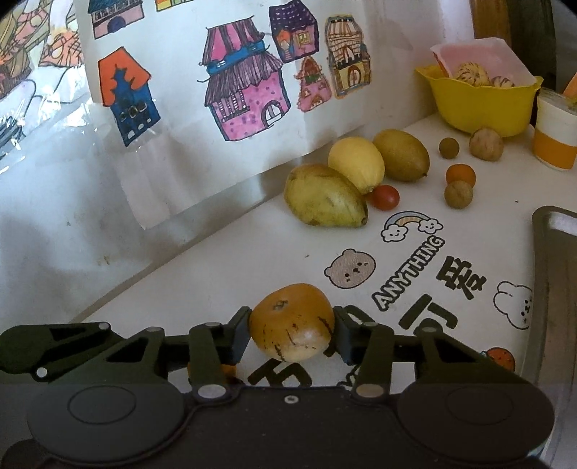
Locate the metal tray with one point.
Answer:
(555, 260)

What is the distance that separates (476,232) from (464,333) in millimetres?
102

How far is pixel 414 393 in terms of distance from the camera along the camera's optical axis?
5.2cm

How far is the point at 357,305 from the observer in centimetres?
17.6

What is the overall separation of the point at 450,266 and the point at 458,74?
10.73 inches

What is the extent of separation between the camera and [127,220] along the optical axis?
208 mm

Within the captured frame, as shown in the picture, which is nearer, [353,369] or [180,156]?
[353,369]

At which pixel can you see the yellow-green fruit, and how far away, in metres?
[325, 197], 0.210 metres

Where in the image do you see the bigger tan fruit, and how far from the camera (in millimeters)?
(291,322), 119 millimeters

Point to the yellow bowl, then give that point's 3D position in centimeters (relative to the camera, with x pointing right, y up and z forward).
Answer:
(480, 105), at (25.1, 19.3, 25.5)

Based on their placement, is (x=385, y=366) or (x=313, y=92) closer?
(x=385, y=366)

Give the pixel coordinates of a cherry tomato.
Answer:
(385, 197)

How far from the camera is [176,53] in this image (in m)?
0.16

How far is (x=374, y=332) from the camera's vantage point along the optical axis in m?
0.09

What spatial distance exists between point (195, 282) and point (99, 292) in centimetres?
11.0

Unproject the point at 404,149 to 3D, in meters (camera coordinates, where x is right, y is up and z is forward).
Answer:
(0.112, 0.100, 0.239)

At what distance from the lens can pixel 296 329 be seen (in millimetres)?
118

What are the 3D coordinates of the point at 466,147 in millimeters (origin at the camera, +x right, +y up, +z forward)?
(246, 145, 303)

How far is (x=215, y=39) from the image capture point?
16.5cm

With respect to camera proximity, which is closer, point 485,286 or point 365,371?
point 365,371

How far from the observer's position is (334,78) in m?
0.25

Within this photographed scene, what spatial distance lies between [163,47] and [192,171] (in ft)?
0.37
